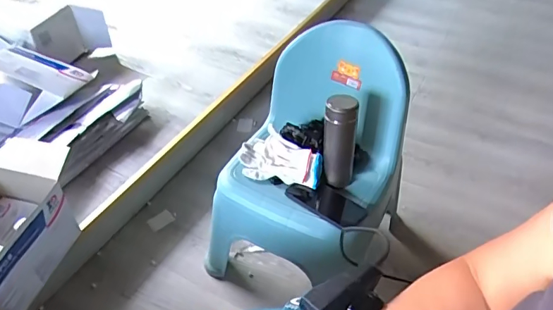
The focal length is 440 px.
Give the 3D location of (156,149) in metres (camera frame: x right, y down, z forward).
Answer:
(-0.315, -0.014, 1.160)

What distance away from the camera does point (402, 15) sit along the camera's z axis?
1.942 meters

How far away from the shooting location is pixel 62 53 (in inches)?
52.55

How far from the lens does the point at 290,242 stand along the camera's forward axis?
0.849 m

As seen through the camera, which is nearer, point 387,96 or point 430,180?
point 387,96

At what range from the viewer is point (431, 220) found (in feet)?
3.883

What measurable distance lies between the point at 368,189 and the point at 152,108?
0.713 metres

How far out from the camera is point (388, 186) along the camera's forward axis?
928mm

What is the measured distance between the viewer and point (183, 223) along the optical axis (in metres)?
1.156

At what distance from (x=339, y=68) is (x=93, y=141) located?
65.9cm

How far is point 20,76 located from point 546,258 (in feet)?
3.893

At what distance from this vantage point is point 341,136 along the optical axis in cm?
82.8

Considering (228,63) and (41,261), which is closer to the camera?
(41,261)

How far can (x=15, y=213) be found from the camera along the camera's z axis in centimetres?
93.4

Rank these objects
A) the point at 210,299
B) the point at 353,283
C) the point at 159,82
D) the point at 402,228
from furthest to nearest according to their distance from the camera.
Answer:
the point at 159,82
the point at 402,228
the point at 210,299
the point at 353,283

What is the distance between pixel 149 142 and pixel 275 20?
712mm

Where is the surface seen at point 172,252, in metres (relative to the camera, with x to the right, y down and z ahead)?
(-0.262, 0.246, 1.108)

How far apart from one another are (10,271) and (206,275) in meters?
0.413

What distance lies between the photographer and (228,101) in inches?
50.89

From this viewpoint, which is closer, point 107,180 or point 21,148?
point 21,148

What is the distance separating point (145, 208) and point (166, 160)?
14.1 centimetres

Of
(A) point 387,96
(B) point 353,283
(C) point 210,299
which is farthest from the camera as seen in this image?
(C) point 210,299

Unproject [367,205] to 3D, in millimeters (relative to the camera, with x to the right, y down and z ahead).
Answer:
(178, 98, 855)
